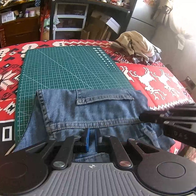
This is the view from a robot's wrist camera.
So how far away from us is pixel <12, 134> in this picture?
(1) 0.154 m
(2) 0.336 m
1
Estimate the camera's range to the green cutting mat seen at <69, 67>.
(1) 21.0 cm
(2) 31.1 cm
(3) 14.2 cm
2
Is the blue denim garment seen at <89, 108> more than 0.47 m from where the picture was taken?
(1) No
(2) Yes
1
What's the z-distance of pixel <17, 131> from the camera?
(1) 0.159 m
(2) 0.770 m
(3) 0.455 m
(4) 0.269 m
1
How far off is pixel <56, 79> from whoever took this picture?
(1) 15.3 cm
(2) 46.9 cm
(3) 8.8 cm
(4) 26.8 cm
4
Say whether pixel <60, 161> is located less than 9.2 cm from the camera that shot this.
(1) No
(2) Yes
2
